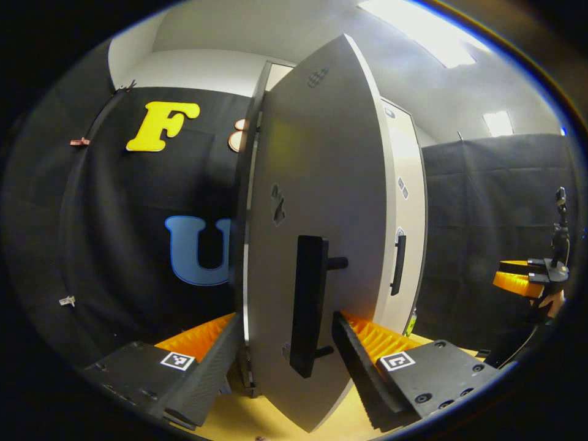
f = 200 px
depth of pixel 157,218
Measure in cm. No need to be exact. Number only. Answer: 63
depth of pixel 127,246
Measure in cm. No need to be exact. Number only. Answer: 55
depth of pixel 188,139
Measure in cm. No need to be exact. Number only. Answer: 69
depth of pixel 132,166
Measure in cm. No need to be exact. Number only. Answer: 56
depth of pixel 160,186
Measure in cm. No need to be exact. Number only. Answer: 63
